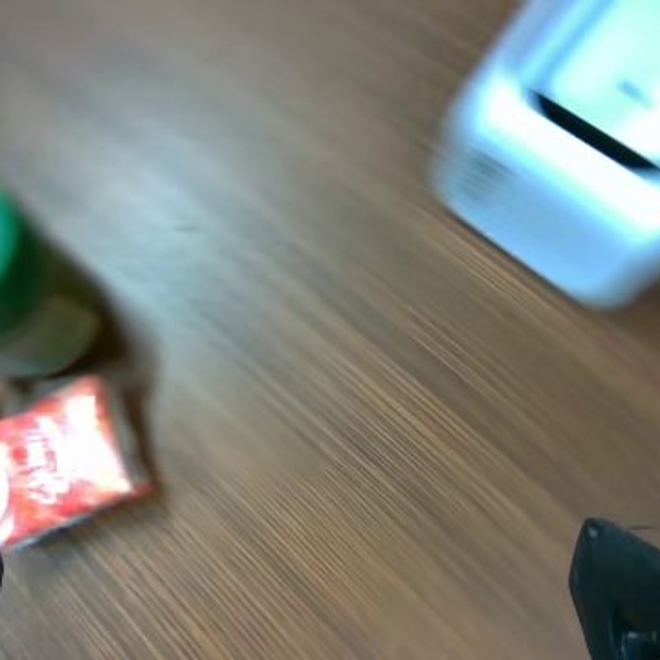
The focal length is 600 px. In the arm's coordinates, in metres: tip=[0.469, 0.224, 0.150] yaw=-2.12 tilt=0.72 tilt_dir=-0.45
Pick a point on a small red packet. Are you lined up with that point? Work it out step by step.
Small red packet: pixel (48, 466)
Spot straight below the gripper: (320, 519)
Gap right in the picture ≈ -0.113 m
Gap up in the picture ≈ 0.021 m
Picture right, in the arm's axes = (cos(yaw), sin(yaw)) = (cos(-2.12), sin(-2.12)) = (-0.522, -0.853)
Picture up, in the arm's axes = (-sin(yaw), cos(yaw)) = (0.853, -0.522)
Move = gap right × picture right + gap up × picture up = -0.113 × (-0.522, -0.853) + 0.021 × (0.853, -0.522) = (0.077, 0.085) m
Target = tip + move = (0.469, 0.224) + (0.077, 0.085) = (0.546, 0.309) m
Distance to move = √(0.077² + 0.085²) = 0.115 m
Lined up (within 0.02 m)? 0.115 ≥ 0.02, so no
